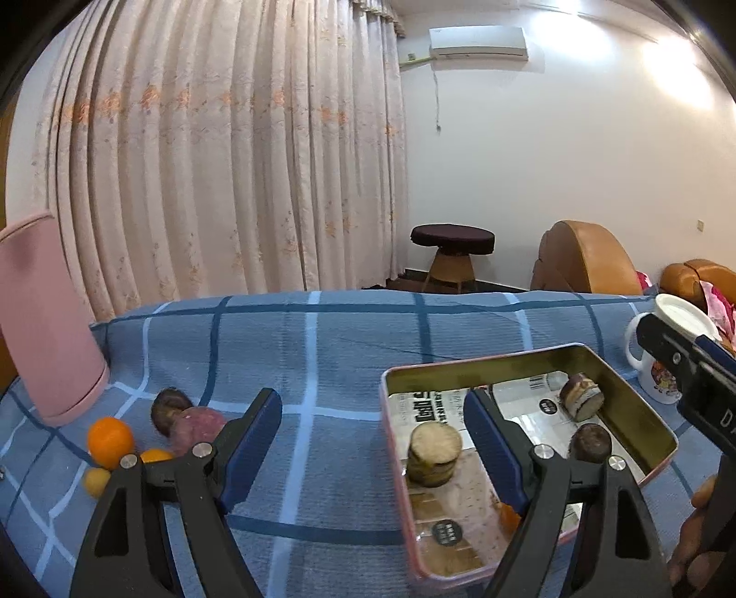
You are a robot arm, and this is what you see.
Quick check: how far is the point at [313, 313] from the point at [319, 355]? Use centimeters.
4.1 cm.
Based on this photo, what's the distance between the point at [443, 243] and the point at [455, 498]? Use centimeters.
184.2 cm.
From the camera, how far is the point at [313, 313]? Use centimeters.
26.5 cm.
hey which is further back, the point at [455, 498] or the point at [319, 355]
The point at [319, 355].
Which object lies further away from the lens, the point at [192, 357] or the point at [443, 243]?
The point at [443, 243].
